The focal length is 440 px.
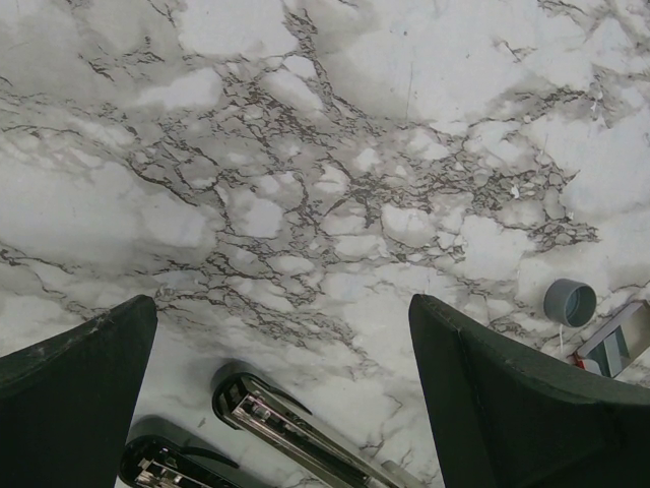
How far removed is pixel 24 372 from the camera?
0.257 ft

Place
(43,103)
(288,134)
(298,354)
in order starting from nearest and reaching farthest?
(43,103)
(288,134)
(298,354)

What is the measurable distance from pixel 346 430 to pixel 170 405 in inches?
4.35

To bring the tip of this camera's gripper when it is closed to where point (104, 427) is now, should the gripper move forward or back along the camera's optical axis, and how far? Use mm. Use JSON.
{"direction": "back", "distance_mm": 43}

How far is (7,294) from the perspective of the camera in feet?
0.635

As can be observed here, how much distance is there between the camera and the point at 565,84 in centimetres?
29.8

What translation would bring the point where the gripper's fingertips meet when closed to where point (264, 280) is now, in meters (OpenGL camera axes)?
(-0.019, 0.001, -0.091)

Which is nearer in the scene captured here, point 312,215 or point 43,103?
point 43,103

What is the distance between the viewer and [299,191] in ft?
0.784

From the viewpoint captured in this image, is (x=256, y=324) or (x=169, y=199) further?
(x=256, y=324)

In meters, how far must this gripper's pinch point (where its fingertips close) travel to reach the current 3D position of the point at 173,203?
0.100

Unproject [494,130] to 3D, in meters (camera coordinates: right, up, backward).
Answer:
(0.106, 0.071, -0.282)

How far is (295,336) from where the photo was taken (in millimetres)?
251

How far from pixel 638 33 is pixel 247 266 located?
31.7 cm

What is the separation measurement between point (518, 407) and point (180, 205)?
0.594 feet

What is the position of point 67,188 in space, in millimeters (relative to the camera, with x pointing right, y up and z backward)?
(-119, 25, -197)

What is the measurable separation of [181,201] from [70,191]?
5.0 cm

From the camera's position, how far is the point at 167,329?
223 mm

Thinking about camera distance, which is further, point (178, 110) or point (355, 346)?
point (355, 346)

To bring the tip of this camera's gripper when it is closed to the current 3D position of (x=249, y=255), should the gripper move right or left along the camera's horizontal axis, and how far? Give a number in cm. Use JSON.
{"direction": "left", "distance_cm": 2.7}

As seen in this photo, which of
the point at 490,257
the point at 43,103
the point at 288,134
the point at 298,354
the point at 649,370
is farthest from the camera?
the point at 649,370

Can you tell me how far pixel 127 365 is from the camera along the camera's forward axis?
0.121 metres

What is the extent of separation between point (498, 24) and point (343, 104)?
0.115 metres

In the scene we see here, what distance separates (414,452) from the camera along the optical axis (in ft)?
0.977

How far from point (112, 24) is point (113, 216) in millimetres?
86

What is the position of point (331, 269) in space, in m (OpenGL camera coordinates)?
(0.004, -0.015, -0.254)

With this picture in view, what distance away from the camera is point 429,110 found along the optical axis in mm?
262
